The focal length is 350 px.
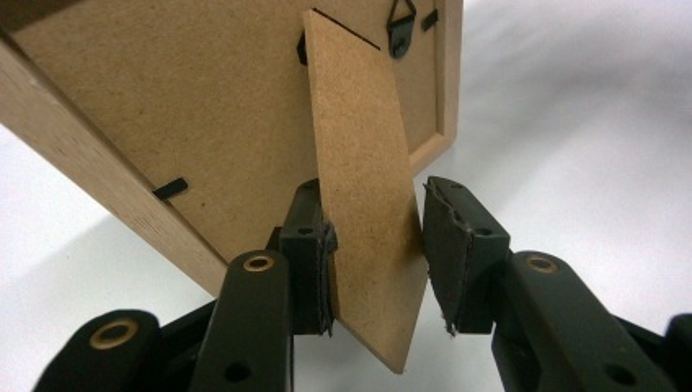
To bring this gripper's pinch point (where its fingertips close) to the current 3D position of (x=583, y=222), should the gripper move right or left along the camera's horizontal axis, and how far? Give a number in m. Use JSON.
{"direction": "right", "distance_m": 0.084}

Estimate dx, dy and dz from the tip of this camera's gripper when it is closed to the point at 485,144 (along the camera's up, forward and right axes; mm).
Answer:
(30, 51, 55)

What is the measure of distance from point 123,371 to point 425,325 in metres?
0.100

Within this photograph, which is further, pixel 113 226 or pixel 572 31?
pixel 572 31

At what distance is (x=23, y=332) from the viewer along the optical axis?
139mm

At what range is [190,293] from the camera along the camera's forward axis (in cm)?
14.1

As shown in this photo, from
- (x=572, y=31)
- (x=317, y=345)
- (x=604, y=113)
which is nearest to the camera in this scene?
(x=317, y=345)

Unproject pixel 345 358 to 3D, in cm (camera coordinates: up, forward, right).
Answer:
(-5.6, 12.1, 0.0)

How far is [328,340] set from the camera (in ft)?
0.413

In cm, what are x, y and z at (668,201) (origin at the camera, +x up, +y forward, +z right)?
(-0.3, 14.1, 13.0)

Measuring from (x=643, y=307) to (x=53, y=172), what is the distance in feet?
0.886

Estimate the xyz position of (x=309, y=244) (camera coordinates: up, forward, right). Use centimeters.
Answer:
(-1.0, 6.9, -0.7)

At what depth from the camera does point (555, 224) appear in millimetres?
140

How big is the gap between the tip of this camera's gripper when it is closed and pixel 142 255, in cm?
10.7

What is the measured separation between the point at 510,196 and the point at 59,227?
0.672ft

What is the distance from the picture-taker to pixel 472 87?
186 millimetres

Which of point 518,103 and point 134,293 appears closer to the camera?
point 134,293

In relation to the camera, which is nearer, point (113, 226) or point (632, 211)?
point (632, 211)

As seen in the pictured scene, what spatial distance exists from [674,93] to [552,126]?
0.064 metres

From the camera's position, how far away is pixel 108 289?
0.145 metres

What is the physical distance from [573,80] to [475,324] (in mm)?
164

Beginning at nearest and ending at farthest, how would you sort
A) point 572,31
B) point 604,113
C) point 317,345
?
point 317,345, point 604,113, point 572,31

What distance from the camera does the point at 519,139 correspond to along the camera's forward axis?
0.536 feet

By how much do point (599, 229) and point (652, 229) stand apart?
0.063 feet

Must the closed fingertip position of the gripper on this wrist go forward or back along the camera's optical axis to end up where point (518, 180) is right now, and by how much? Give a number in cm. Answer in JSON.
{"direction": "forward", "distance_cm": 3.9}

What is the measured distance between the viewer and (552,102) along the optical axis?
0.570 feet

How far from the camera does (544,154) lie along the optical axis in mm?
158
